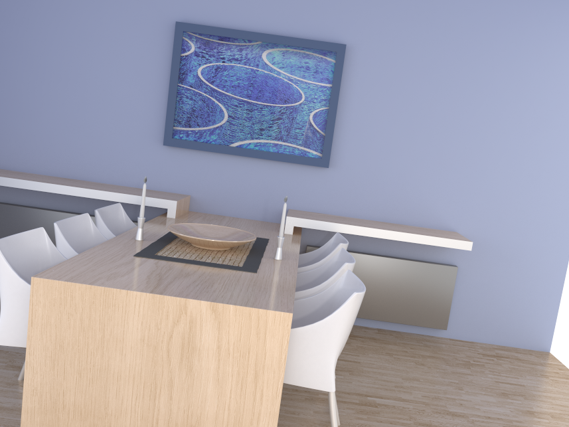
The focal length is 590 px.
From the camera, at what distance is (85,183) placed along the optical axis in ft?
14.4

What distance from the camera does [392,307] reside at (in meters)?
4.50

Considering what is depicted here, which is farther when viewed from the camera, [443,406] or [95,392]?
[443,406]

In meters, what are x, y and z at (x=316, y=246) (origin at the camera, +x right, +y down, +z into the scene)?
(0.24, 0.25, 4.50)

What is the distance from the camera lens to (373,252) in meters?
4.54

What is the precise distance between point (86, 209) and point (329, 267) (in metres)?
2.19

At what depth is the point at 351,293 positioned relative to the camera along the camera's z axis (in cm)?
271

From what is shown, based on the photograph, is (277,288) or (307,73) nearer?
(277,288)

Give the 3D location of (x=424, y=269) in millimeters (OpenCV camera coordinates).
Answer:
(1066, 424, 4453)

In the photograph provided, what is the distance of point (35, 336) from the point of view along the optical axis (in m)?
2.27

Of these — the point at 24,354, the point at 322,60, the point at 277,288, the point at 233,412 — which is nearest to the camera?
the point at 233,412

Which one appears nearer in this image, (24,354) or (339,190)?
(24,354)

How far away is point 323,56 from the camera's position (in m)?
4.31

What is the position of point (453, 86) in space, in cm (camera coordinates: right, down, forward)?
(125, -94, 436)

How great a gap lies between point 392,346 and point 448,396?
2.59 feet

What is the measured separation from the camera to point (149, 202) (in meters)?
4.10

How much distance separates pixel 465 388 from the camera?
360 centimetres

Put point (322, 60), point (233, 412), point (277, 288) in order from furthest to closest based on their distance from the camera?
1. point (322, 60)
2. point (277, 288)
3. point (233, 412)

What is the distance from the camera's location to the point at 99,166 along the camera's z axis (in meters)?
4.55

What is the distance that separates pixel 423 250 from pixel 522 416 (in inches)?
60.2

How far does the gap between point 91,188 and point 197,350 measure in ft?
7.37

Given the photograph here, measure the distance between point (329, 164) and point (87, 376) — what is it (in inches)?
104

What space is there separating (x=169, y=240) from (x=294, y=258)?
0.70 m
